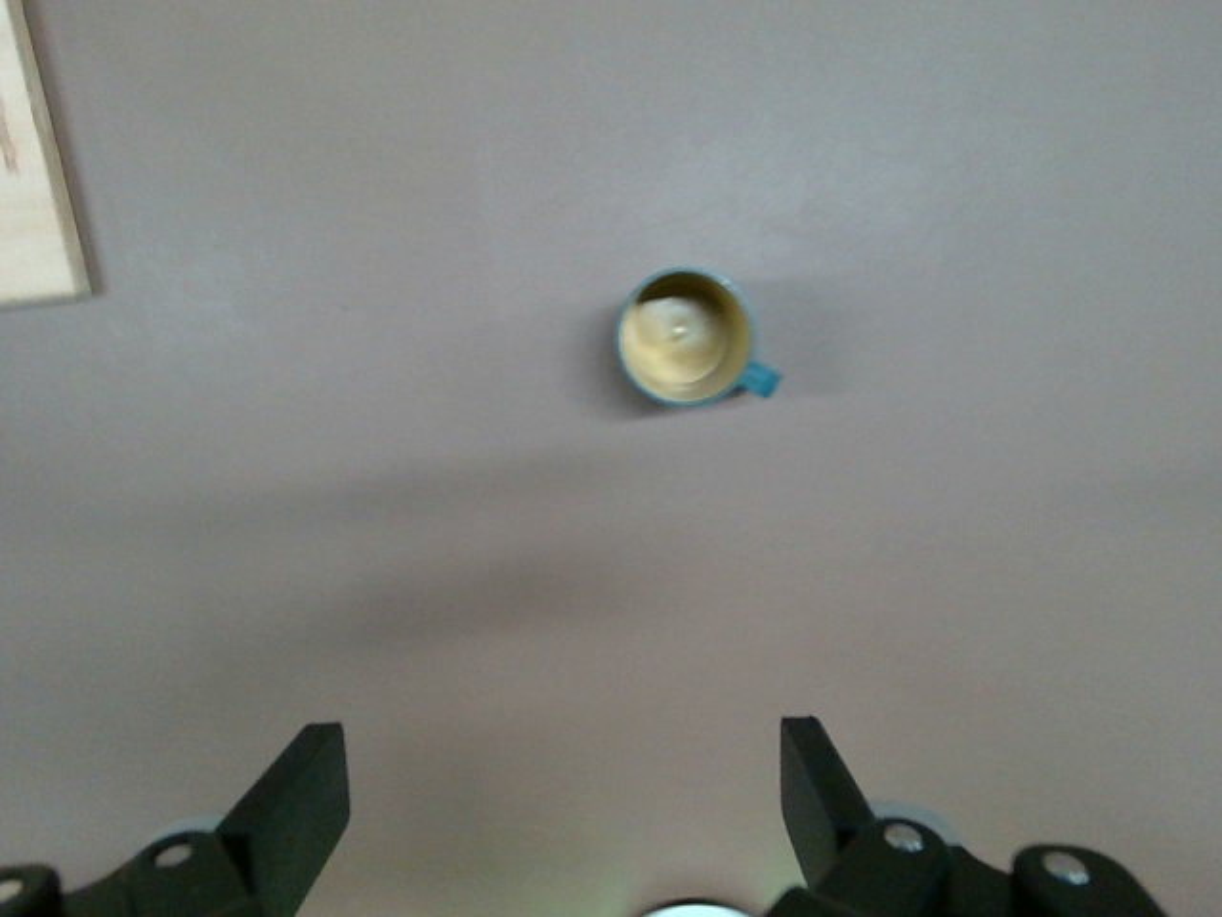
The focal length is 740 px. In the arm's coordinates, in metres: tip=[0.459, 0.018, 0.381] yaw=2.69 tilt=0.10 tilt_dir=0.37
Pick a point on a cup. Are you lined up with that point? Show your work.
Cup: pixel (684, 333)
Where the gripper would land: (630, 444)
Gap right in the picture ≈ 0.039 m
Gap up in the picture ≈ 0.080 m
Picture right, in the arm's axes = (cos(yaw), sin(yaw)) = (cos(2.69), sin(2.69)) = (-0.900, 0.436)
Picture up, in the arm's axes = (-sin(yaw), cos(yaw)) = (-0.436, -0.900)
Move = gap right × picture right + gap up × picture up = 0.039 × (-0.900, 0.436) + 0.080 × (-0.436, -0.900) = (-0.070, -0.055) m
Goal = tip + move = (0.459, 0.018) + (-0.070, -0.055) = (0.389, -0.037) m
Length of the move = √((-0.070)² + (-0.055)²) = 0.089 m
Lined up (within 0.02 m)? 0.089 ≥ 0.02, so no
